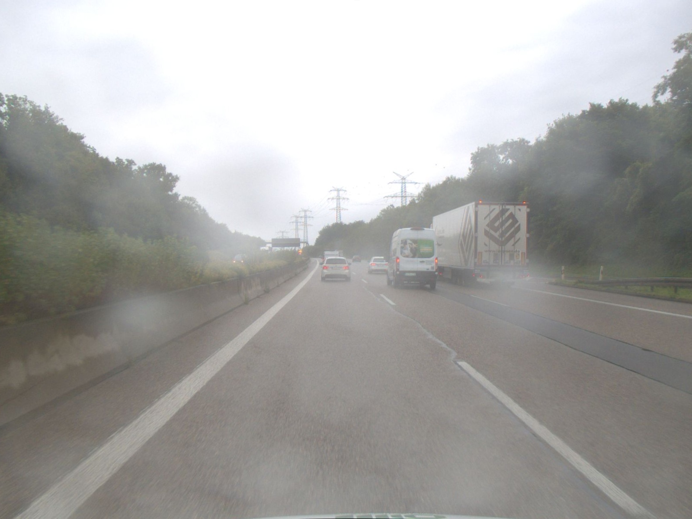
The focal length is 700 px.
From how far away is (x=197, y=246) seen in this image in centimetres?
1548

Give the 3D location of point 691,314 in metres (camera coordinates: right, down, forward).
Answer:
(9.26, 1.41, 18.59)

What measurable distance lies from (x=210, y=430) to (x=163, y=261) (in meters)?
6.37

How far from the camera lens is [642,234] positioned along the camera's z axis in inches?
2104

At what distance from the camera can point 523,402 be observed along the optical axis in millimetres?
7468

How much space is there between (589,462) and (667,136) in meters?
53.4

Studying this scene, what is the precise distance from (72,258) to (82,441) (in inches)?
106

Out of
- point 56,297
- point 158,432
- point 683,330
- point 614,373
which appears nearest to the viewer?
point 158,432

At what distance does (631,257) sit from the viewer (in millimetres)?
54816

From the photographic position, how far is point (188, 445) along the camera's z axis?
18.7ft

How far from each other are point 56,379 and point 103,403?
54 cm

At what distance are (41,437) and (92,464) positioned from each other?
3.17ft

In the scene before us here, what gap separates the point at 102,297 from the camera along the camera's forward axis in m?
9.23

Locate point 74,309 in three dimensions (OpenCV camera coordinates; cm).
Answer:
(-314, 55, 813)

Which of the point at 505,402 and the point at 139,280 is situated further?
the point at 139,280

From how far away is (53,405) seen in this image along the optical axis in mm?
6770

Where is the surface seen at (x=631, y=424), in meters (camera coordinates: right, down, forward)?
(2.68, 1.48, 6.53)

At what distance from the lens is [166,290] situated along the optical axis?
515 inches

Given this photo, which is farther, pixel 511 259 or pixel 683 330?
pixel 511 259

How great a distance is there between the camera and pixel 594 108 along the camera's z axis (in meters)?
61.6

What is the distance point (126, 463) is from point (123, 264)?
4.89 m

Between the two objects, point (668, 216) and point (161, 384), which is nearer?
point (161, 384)

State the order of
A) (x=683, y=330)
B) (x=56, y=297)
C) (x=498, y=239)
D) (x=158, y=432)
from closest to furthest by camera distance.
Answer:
(x=158, y=432) < (x=56, y=297) < (x=683, y=330) < (x=498, y=239)
